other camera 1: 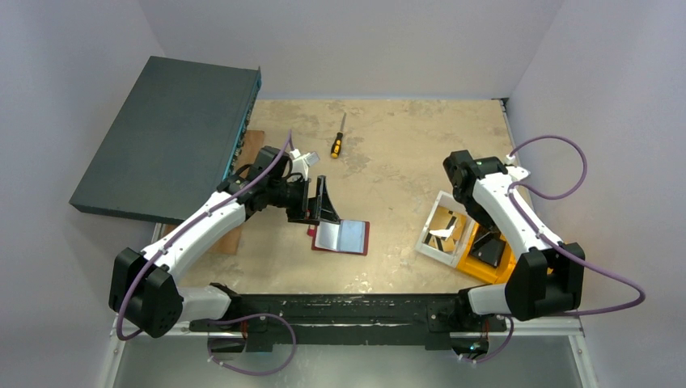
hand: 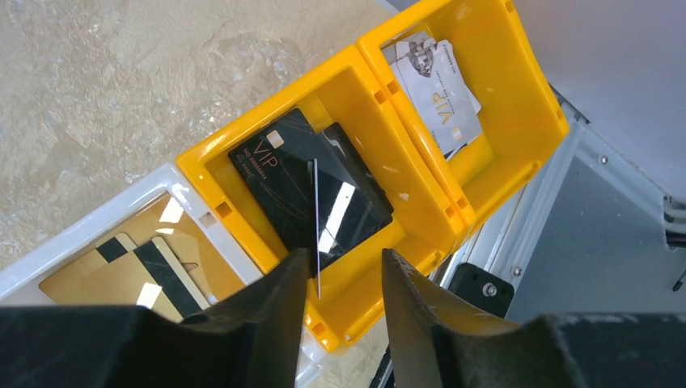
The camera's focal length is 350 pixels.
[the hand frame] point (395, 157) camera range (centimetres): 23.2
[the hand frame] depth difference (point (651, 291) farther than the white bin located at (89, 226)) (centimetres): 27.2
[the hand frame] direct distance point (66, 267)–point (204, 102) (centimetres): 13.6
